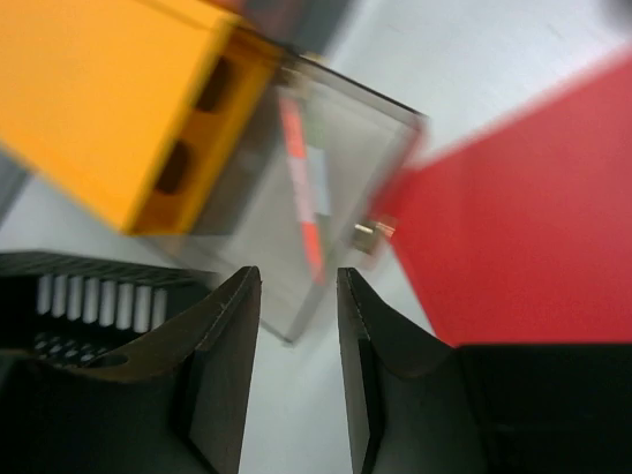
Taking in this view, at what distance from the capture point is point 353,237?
0.40 metres

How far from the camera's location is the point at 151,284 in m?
0.43

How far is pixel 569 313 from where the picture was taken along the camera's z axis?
33.8cm

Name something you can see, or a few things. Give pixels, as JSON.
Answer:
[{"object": "smoky clear plastic drawer", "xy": [324, 198]}]

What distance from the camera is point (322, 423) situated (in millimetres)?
412

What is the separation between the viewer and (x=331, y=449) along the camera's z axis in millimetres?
410

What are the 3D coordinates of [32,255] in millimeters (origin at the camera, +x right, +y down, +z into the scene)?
(-306, 20, 483)

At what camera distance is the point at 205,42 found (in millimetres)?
274

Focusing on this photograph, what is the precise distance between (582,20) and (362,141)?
190mm

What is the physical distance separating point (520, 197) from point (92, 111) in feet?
1.03

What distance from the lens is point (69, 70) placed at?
298 mm

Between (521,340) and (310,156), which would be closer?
(521,340)

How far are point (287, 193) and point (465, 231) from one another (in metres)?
0.16

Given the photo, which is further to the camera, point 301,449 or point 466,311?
point 301,449

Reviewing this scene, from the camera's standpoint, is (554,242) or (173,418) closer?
(173,418)

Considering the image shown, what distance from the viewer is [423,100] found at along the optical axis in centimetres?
37.5

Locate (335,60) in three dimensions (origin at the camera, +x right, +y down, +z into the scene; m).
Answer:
(0.017, -0.158, 0.398)

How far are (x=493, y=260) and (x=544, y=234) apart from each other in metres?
0.04
